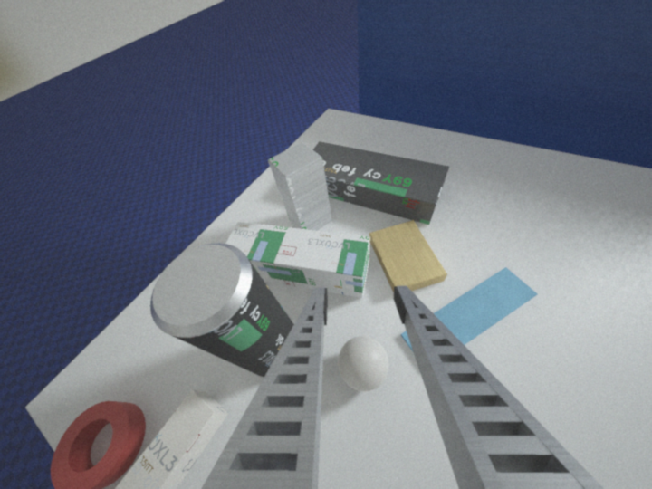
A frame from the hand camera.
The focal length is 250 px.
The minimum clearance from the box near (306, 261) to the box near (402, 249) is 1.0 centimeters.
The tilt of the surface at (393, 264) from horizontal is 0 deg.
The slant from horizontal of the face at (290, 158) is 0 deg.
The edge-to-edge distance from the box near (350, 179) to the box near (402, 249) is 1.1 centimeters.
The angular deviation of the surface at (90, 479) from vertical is 90 deg.
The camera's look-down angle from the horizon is 54 deg.
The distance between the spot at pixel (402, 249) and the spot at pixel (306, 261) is 10.2 centimeters.
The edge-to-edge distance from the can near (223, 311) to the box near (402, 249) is 9.9 centimeters.
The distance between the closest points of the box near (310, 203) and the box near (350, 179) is 1.9 centimeters.
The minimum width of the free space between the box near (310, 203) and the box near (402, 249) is 5.4 centimeters.
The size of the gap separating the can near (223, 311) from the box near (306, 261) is 3.5 centimeters.
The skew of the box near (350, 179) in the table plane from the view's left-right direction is 27 deg.
